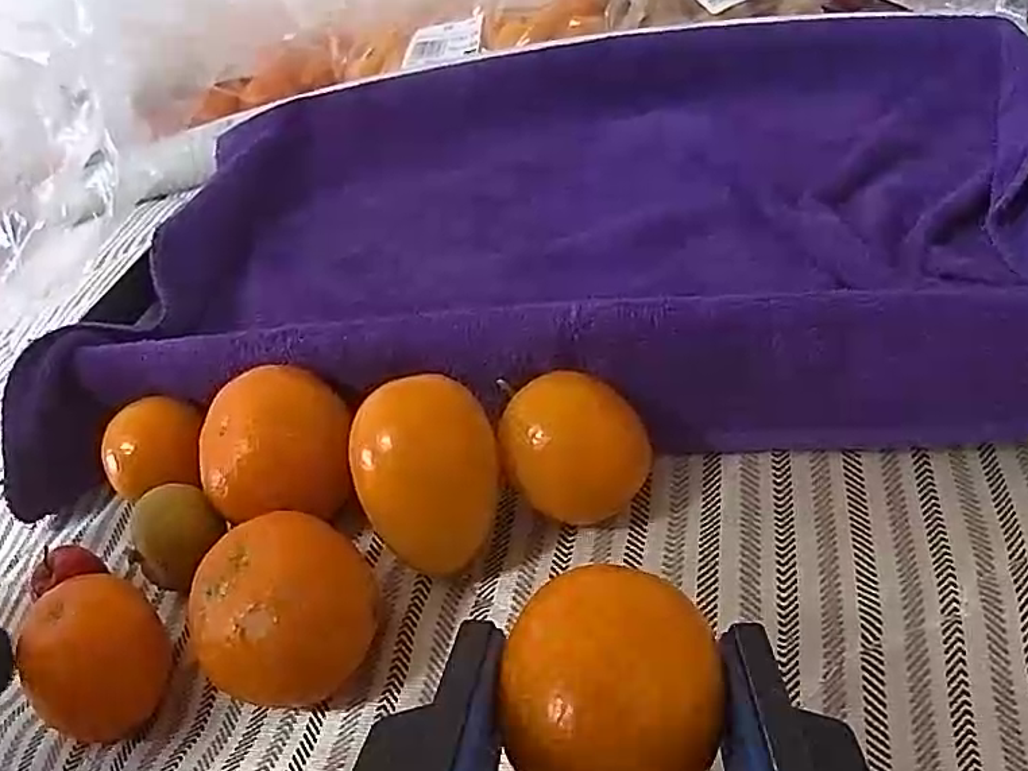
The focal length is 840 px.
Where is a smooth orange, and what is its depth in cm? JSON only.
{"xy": [96, 658], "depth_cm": 15.0}
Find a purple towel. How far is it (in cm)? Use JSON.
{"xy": [808, 232], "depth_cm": 23.2}
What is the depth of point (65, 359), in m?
0.223
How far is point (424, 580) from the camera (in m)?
0.180
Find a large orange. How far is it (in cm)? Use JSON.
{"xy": [606, 675], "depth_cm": 10.0}
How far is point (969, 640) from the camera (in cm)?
14.1
